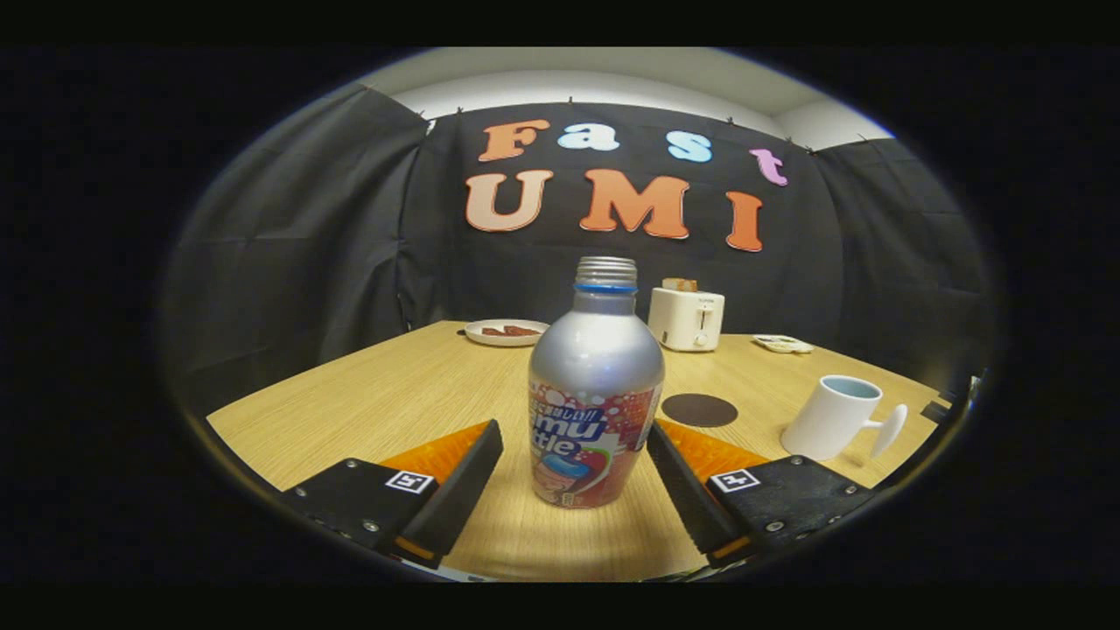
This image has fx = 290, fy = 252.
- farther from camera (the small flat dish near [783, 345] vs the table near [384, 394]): The small flat dish.
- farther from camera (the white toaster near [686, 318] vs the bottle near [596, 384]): The white toaster.
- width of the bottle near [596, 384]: 0.063 metres.
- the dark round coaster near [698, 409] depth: 0.297 metres.
